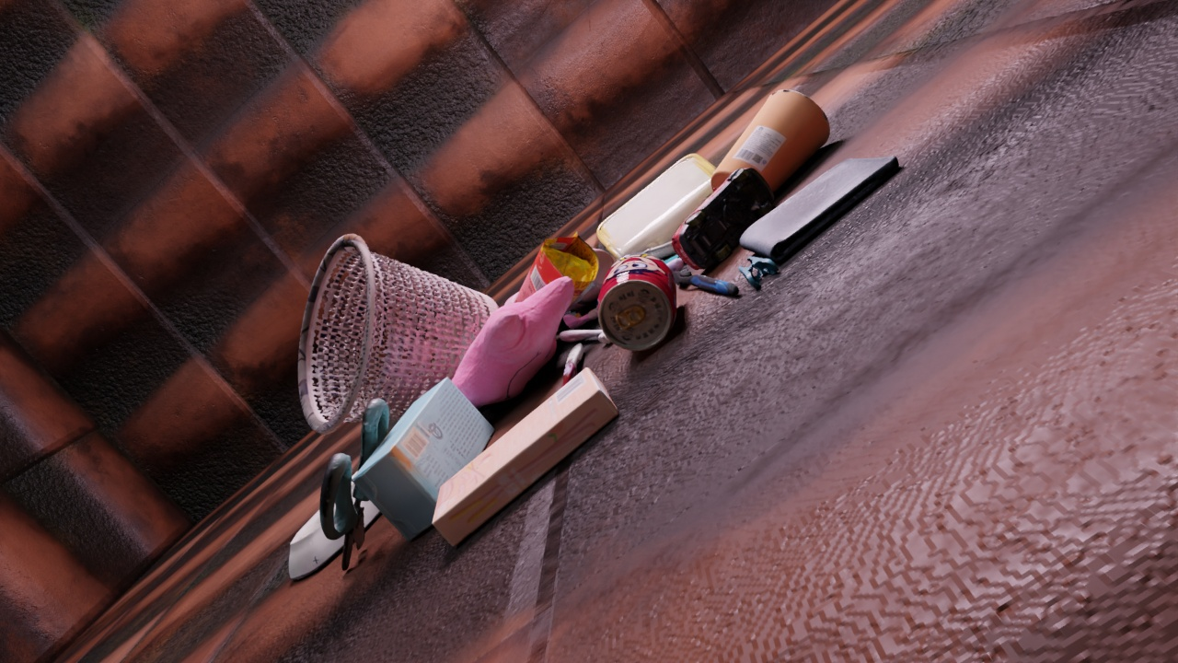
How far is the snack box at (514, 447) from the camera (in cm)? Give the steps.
Endpoints: (433, 526), (605, 387)
Real size ≈ 16.9 cm
Size in pixels = √((605 − 433)² + (526 − 387)²) = 221 px
Focal length ≈ 840 px
Distance = focal length × real size ÷ size in pixels = 840 × 16.9 ÷ 221 = 64.2 cm
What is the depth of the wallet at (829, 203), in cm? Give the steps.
Endpoints: (755, 254), (880, 157)
Real size ≈ 12.7 cm
Size in pixels = √((880 − 755)² + (254 − 157)²) = 158 px
Distance = focal length × real size ÷ size in pixels = 840 × 12.7 ÷ 158 = 67.5 cm
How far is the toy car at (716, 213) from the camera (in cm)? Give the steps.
Endpoints: (683, 261), (765, 180)
Real size ≈ 11.0 cm
Size in pixels = √((765 − 683)² + (261 − 180)²) = 115 px
Distance = focal length × real size ÷ size in pixels = 840 × 11.0 ÷ 115 = 80.3 cm
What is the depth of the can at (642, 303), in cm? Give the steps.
Endpoints: (637, 255), (637, 352)
Real size ≈ 8.3 cm
Size in pixels = 352 − 255 = 97 px
Distance = focal length × real size ÷ size in pixels = 840 × 8.3 ÷ 97 = 71.9 cm
